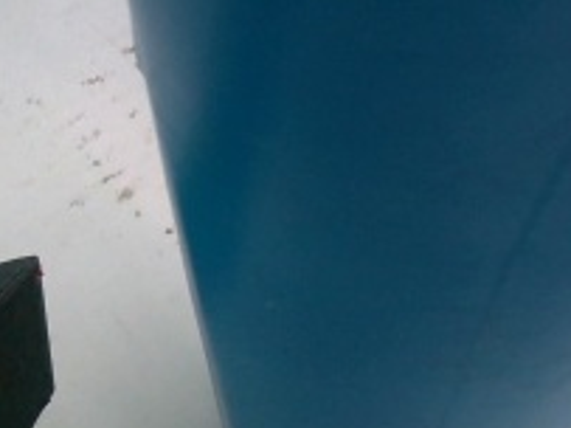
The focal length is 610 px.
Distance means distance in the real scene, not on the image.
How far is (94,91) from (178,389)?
13.2 centimetres

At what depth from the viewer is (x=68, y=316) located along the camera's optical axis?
0.179 m

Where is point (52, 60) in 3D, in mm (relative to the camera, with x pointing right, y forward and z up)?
(-96, 253, 63)

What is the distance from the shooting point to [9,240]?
0.196 metres

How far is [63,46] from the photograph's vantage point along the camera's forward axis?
25.9cm

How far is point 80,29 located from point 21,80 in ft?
0.124

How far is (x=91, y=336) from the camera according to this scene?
0.175 m

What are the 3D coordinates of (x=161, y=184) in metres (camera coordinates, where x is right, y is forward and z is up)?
(-0.043, 0.211, 0.010)

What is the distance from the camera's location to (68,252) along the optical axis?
7.61 inches

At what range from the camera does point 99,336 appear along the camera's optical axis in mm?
175

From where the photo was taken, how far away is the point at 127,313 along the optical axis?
0.589 feet

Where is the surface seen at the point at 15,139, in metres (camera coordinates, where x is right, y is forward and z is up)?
(-0.100, 0.225, 0.027)

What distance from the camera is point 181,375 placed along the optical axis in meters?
0.167

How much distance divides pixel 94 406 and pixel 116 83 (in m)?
0.134

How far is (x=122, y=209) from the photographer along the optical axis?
0.205 meters
